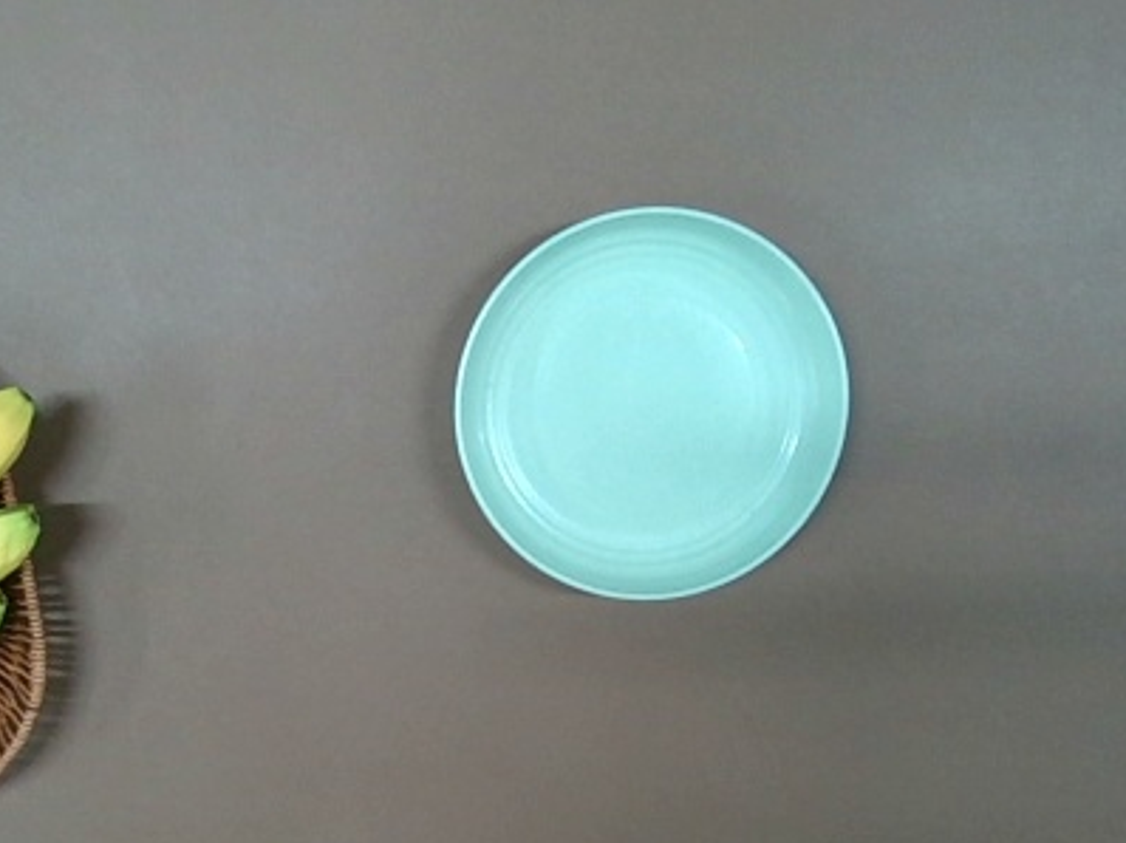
[request] How wide does the plate seen at (649, 411) measure in inches? Digits only.
[reply] 7.8
[request] Estimate the distance between the camera and the plate seen at (649, 411). Report lengths in inches. Digits only.
[reply] 22.7
